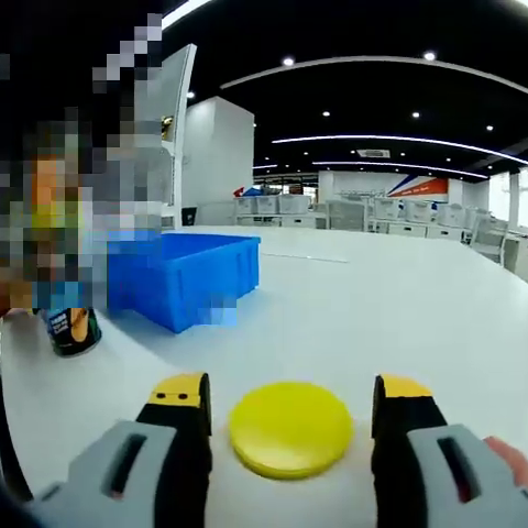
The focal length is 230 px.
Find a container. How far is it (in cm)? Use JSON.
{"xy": [292, 204], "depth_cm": 262.8}
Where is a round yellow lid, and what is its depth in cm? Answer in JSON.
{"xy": [289, 426], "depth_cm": 10.3}
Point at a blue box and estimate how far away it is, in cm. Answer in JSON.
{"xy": [182, 279], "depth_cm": 19.9}
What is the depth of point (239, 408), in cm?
11.5
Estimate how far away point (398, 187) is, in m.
5.287
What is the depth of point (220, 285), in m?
0.256
